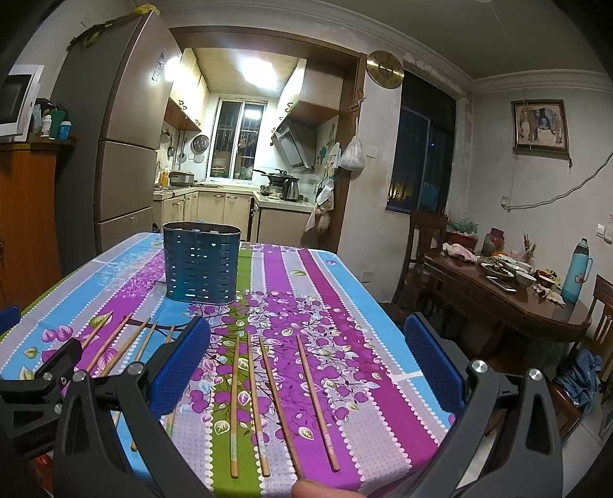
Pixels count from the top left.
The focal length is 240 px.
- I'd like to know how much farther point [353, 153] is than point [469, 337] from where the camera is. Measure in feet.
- Approximately 1.0 feet
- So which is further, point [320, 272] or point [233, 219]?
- Point [233, 219]
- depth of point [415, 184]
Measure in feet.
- Approximately 6.2 feet
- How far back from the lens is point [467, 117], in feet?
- Approximately 5.7 feet
